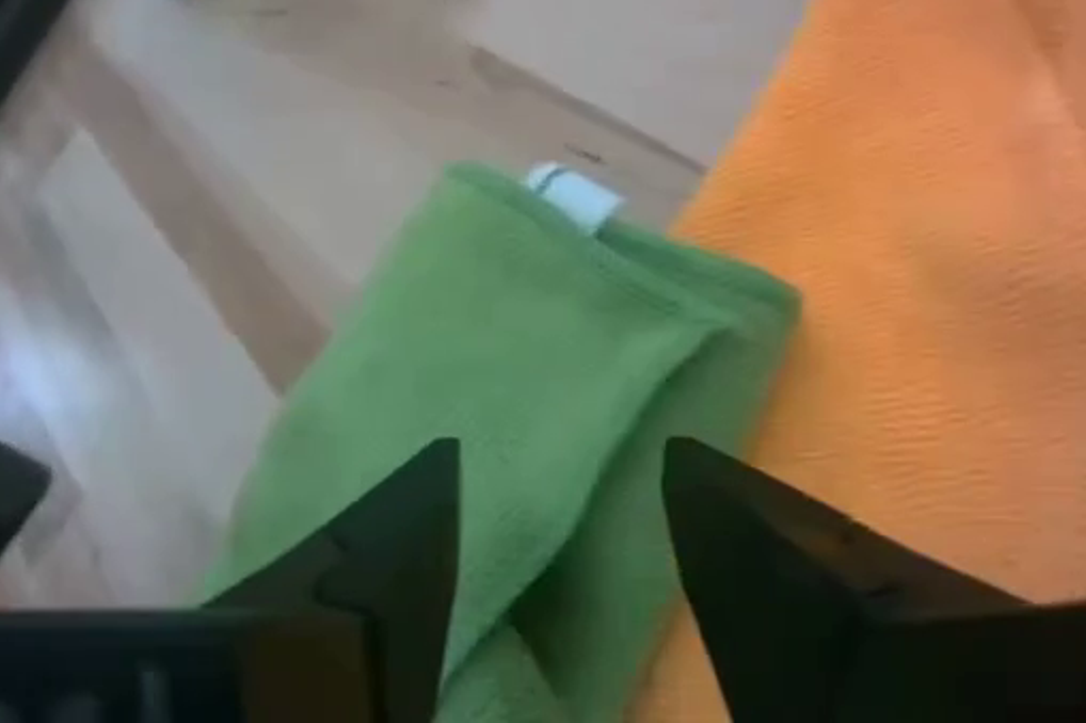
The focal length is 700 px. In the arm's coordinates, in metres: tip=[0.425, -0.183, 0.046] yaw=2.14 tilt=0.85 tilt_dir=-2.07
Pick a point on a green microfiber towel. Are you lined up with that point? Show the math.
Green microfiber towel: pixel (560, 346)
Spot straight below the gripper: (602, 476)
Error right in the image: about -0.007 m
Error up in the image: about 0.026 m
Image right, in the arm's axes = (cos(yaw), sin(yaw)) = (cos(2.14), sin(2.14)) = (-0.539, 0.842)
Image up, in the arm's axes = (-sin(yaw), cos(yaw)) = (-0.842, -0.539)
Move = error right * image right + error up * image up = -0.007 * (-0.539, 0.842) + 0.026 * (-0.842, -0.539) = (-0.018, -0.020) m
Goal = tip + move = (0.425, -0.183) + (-0.018, -0.020) = (0.407, -0.203) m
Distance to move = sqrt((-0.018)^2 + (-0.020)^2) = 0.027 m
Lined up (within 0.02 m)? 0.027 >= 0.02, so no
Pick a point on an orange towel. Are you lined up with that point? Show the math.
Orange towel: pixel (944, 182)
Spot straight below the gripper: (602, 476)
Error right in the image: about 0.064 m
Error up in the image: about 0.055 m
Image right, in the arm's axes = (cos(yaw), sin(yaw)) = (cos(2.14), sin(2.14)) = (-0.539, 0.842)
Image up, in the arm's axes = (-sin(yaw), cos(yaw)) = (-0.842, -0.539)
Move = error right * image right + error up * image up = 0.064 * (-0.539, 0.842) + 0.055 * (-0.842, -0.539) = (-0.081, 0.024) m
Goal = tip + move = (0.425, -0.183) + (-0.081, 0.024) = (0.344, -0.159) m
Distance to move = sqrt((-0.081)^2 + 0.024^2) = 0.084 m
Lined up (within 0.02 m)? 0.084 >= 0.02, so no
